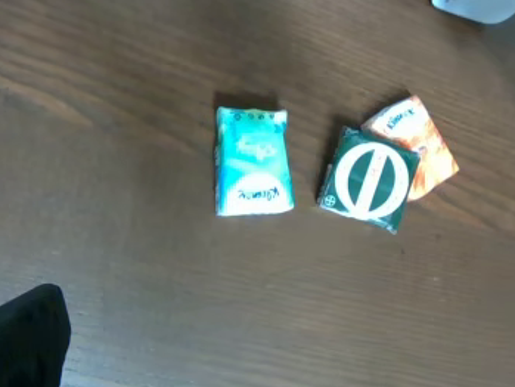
If a detector's box for the teal packet at (x=254, y=177) landed squarely on the orange packet at (x=402, y=124), is the box displaced to the right or left of where it belongs?
A) right
B) left
A)
After rotating the photo 90 degrees clockwise, is the orange packet at (x=402, y=124) lower or higher than the teal packet at (x=254, y=177)?
A) lower
B) higher
A)
